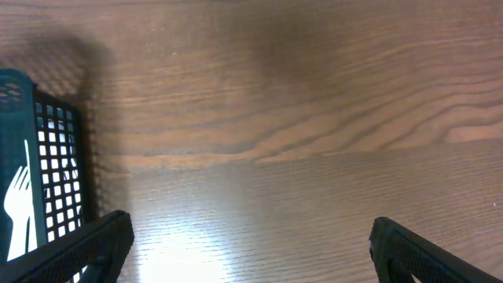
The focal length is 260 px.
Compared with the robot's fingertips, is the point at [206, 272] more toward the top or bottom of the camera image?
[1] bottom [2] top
[1] bottom

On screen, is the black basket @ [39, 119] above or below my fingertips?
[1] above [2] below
[1] above

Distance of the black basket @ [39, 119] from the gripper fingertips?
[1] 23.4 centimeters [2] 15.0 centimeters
[1] 23.4 centimeters

